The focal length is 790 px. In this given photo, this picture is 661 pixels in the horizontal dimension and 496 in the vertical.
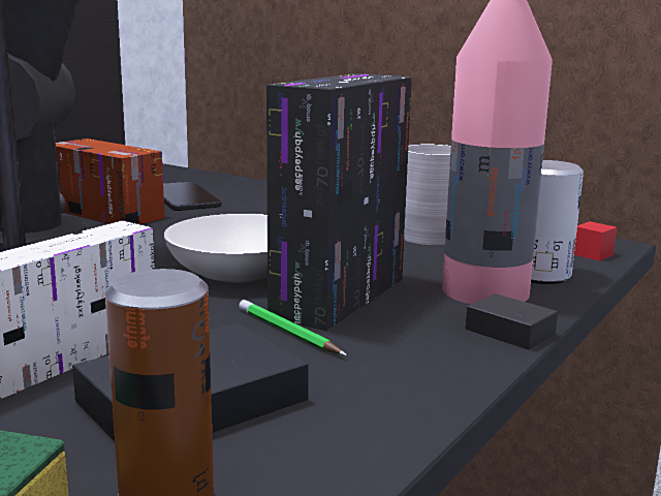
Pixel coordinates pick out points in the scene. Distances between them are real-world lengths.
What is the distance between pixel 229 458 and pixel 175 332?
0.450ft

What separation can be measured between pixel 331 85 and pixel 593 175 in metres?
0.673

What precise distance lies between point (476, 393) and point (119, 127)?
107.9 cm

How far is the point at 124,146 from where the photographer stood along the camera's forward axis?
107.0cm

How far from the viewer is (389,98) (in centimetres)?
74.2

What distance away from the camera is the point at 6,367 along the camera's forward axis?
1.861ft

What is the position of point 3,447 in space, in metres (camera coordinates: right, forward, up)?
(-0.180, 0.436, -0.110)

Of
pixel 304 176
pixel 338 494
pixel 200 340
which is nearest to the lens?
pixel 200 340

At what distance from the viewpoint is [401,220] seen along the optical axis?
2.662 feet

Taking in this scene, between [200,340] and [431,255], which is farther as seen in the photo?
[431,255]

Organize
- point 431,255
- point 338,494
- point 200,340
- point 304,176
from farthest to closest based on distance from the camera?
point 431,255 → point 304,176 → point 338,494 → point 200,340

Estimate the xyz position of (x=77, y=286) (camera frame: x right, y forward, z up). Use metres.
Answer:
(-0.194, 0.608, -0.030)

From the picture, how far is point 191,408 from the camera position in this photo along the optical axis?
1.364ft

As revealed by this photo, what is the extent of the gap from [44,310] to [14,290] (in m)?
0.032

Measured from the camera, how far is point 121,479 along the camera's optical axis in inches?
16.92

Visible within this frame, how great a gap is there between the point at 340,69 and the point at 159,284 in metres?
1.070

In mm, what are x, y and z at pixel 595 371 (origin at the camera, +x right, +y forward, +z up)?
(429, 1282, -200)

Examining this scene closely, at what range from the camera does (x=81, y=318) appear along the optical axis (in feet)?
2.021

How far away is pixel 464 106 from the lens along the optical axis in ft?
2.412

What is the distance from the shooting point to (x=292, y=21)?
4.768 feet

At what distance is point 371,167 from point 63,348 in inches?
12.24

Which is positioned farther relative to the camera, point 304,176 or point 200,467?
point 304,176

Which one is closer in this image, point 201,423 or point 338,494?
point 201,423
